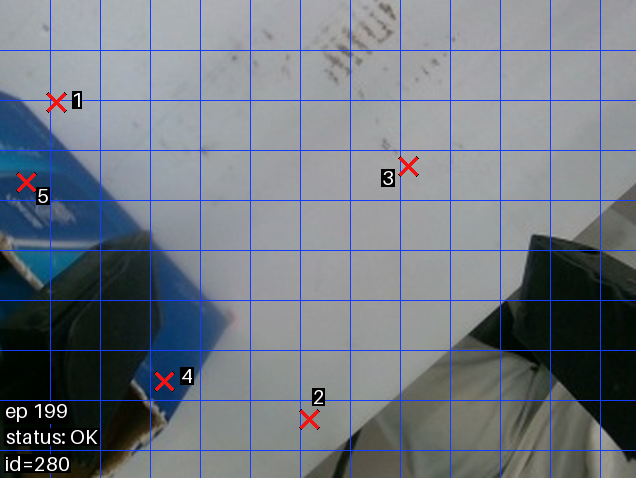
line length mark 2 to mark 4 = 18.5 centimeters
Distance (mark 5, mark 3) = 26.4 centimeters
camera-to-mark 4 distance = 21.1 centimeters
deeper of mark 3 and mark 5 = mark 3
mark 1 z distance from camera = 32.7 centimeters
